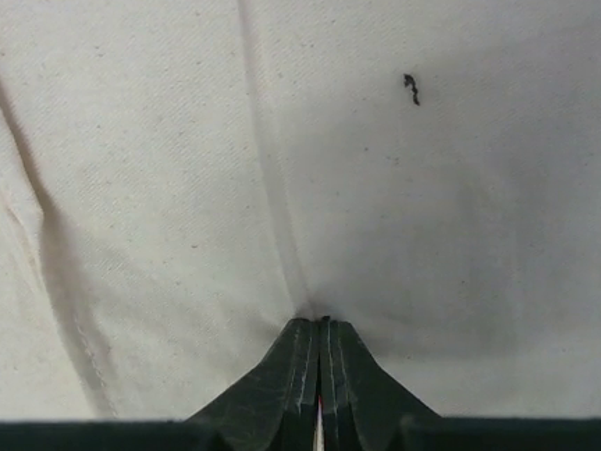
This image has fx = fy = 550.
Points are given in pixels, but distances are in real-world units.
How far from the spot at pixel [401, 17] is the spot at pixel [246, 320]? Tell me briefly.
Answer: Close to 8.2 cm.
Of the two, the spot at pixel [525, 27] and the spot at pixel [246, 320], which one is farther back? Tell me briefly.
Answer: The spot at pixel [246, 320] is further away.
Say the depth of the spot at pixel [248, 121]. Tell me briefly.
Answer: Estimated at 12.1 cm.
